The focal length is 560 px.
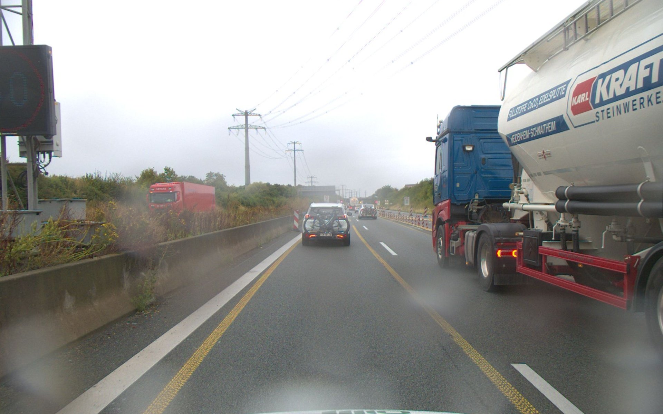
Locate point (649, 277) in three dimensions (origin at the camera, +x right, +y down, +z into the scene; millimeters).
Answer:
(2858, 647, 5098)

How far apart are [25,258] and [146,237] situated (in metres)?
2.94

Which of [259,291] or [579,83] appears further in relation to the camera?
[259,291]

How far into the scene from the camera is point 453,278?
465 inches

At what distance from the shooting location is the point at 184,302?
8758 millimetres

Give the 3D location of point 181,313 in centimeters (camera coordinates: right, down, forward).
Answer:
(-221, 148, 789)

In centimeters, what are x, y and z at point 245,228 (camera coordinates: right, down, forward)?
(-296, 77, 1800)

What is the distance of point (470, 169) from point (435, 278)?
258 cm

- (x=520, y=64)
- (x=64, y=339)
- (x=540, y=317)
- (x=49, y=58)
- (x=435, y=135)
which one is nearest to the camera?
(x=64, y=339)

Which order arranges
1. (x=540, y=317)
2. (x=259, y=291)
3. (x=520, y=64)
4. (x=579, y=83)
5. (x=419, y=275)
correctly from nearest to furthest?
(x=579, y=83), (x=540, y=317), (x=520, y=64), (x=259, y=291), (x=419, y=275)

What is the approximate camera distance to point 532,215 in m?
10.0

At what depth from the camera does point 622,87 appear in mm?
5522

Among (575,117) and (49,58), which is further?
(49,58)

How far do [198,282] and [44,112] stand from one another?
4.62m

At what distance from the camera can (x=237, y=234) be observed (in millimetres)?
16303

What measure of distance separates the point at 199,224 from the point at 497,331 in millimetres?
8409

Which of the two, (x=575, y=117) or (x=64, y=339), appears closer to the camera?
(x=64, y=339)

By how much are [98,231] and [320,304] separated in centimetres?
340

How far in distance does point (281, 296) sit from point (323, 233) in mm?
10757

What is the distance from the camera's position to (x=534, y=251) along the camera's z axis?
7.92 m

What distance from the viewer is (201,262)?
11.8 meters

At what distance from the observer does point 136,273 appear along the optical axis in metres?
8.18

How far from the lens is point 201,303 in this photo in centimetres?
869
